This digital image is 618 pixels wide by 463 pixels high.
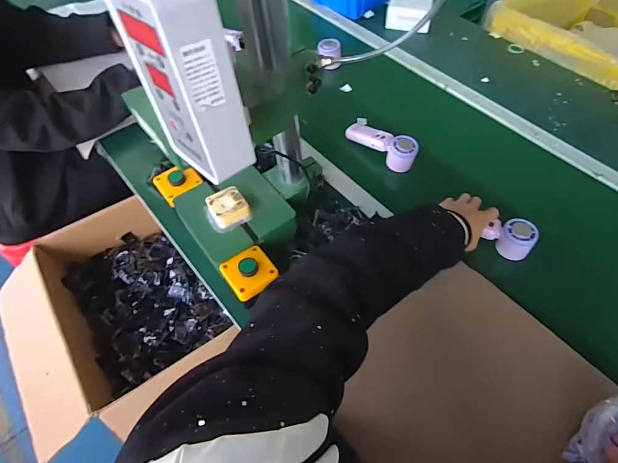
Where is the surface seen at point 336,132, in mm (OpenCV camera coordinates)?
(74, -249, 899)

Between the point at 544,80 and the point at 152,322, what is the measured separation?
114.6 cm

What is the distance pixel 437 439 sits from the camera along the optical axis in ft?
1.551

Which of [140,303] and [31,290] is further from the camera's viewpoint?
[140,303]

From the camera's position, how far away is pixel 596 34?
1239 mm

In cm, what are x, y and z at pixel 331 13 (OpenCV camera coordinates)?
(7.5, -68.2, 112.7)

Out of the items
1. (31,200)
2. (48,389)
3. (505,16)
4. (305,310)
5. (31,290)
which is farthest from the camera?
(505,16)

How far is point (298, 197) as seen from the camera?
642mm

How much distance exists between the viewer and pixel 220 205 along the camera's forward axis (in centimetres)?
60.4

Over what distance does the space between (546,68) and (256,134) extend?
92.9 cm

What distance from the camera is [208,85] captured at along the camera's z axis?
29.1 cm

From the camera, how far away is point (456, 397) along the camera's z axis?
0.490 meters

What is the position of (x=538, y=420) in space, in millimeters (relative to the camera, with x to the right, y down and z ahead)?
(306, 251, 447)

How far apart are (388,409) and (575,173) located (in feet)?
2.088

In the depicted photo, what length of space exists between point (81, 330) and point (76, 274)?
162 mm

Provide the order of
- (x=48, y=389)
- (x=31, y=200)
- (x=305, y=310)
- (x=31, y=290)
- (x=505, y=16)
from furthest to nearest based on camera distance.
(x=505, y=16) → (x=31, y=200) → (x=31, y=290) → (x=48, y=389) → (x=305, y=310)

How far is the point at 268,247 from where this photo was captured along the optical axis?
1.979 ft

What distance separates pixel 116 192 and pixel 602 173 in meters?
1.220

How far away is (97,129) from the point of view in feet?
2.644

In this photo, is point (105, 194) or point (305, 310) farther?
point (105, 194)

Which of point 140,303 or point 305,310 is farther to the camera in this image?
point 140,303

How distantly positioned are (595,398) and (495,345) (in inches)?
5.40

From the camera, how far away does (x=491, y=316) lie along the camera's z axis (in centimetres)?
51.4
